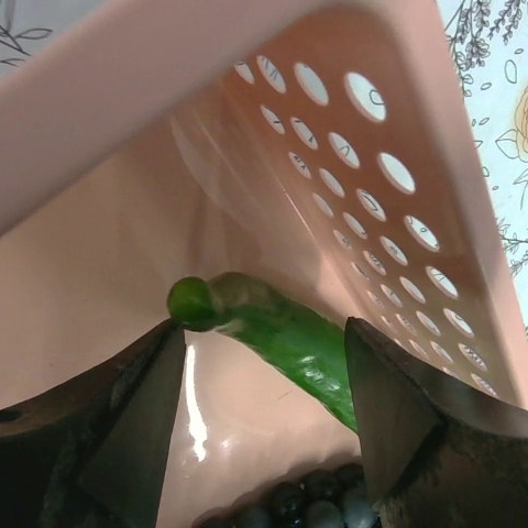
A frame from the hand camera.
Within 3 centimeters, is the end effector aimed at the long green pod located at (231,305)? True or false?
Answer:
true
